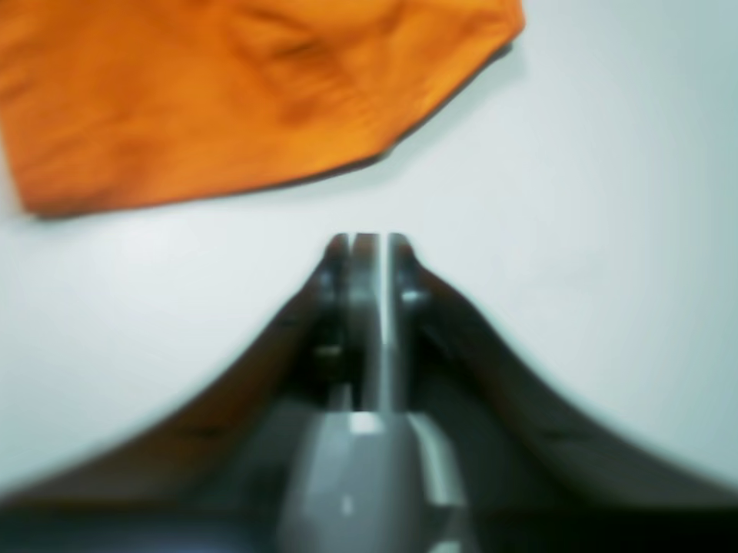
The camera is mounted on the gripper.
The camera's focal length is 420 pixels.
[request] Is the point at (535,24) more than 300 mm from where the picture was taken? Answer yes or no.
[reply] no
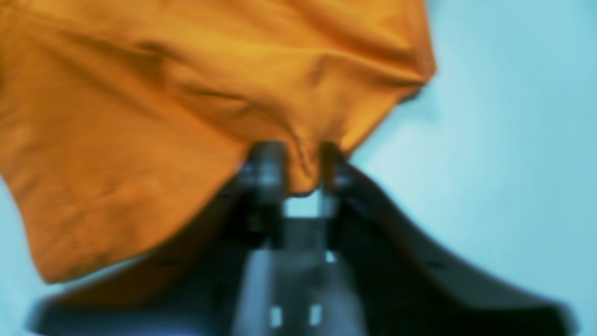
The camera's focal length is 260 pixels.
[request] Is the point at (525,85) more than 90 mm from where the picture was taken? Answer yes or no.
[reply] yes
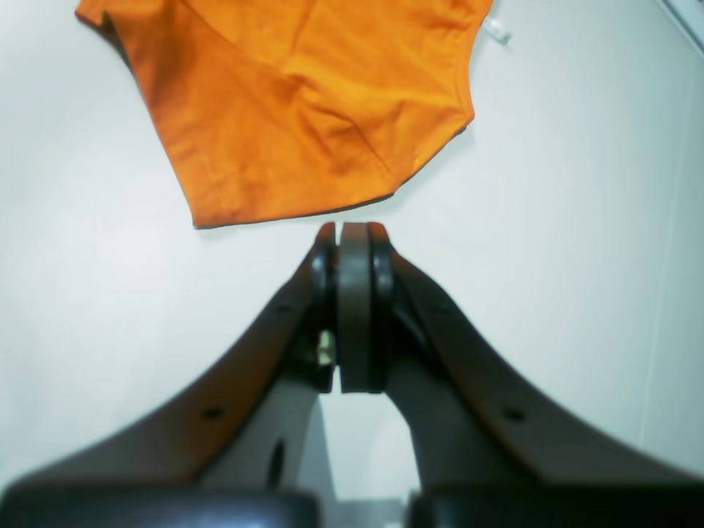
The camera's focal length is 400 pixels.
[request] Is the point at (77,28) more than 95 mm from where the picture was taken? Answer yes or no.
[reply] yes
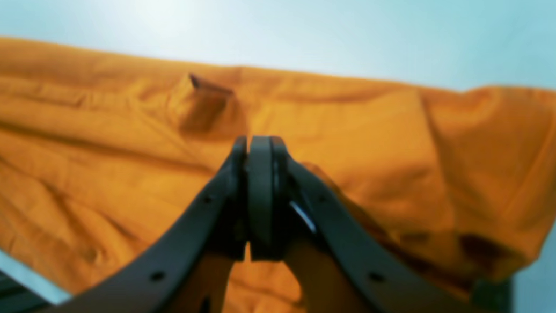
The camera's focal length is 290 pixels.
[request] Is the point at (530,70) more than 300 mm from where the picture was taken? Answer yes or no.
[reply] no
